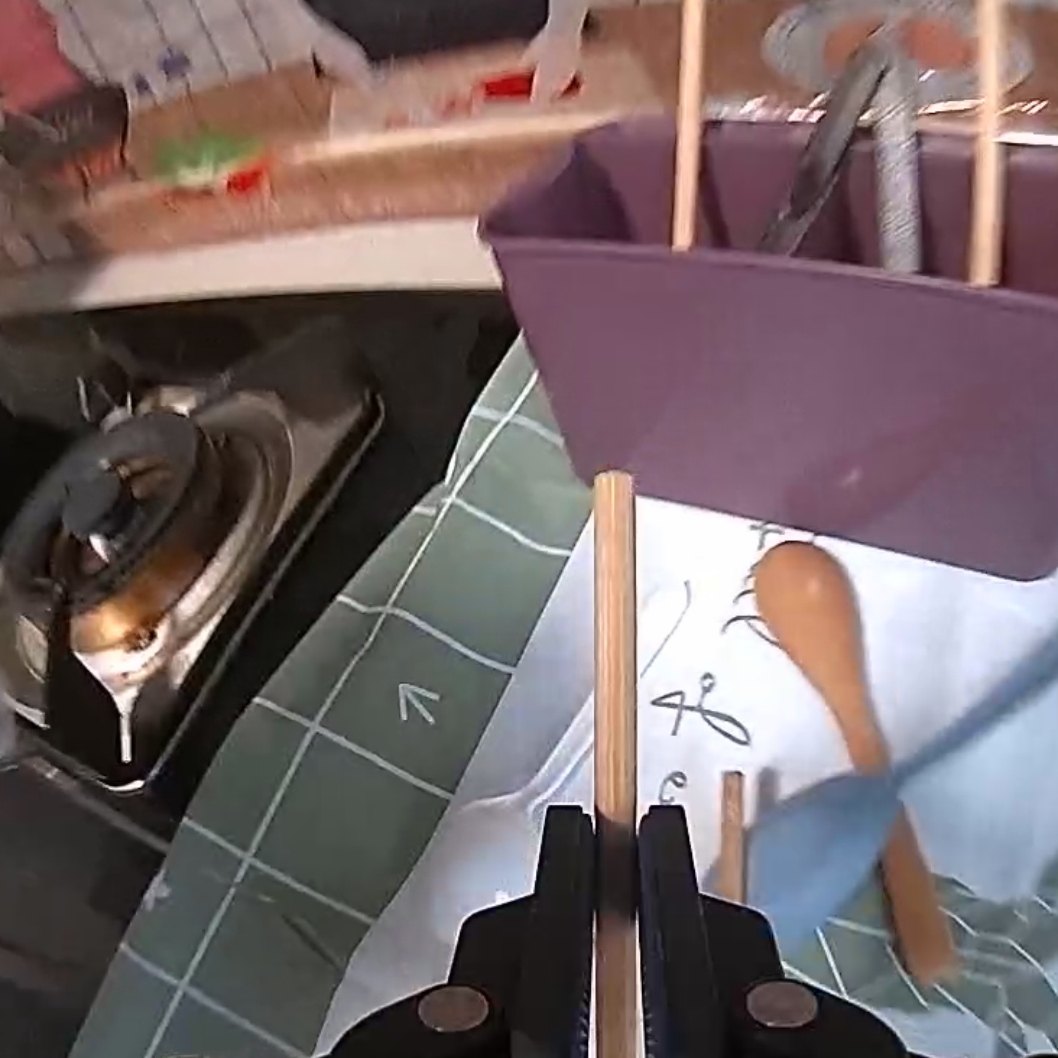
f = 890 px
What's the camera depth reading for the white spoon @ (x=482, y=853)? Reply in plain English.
251 millimeters from the camera.

